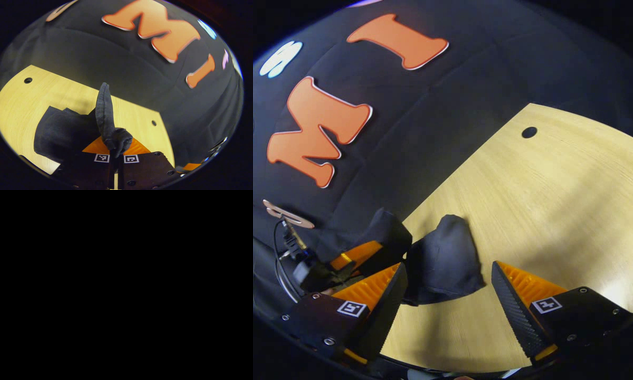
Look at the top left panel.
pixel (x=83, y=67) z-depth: 44 centimetres
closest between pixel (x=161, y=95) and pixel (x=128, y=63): Pixel (x=128, y=63)
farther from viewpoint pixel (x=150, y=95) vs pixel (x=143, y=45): Pixel (x=150, y=95)
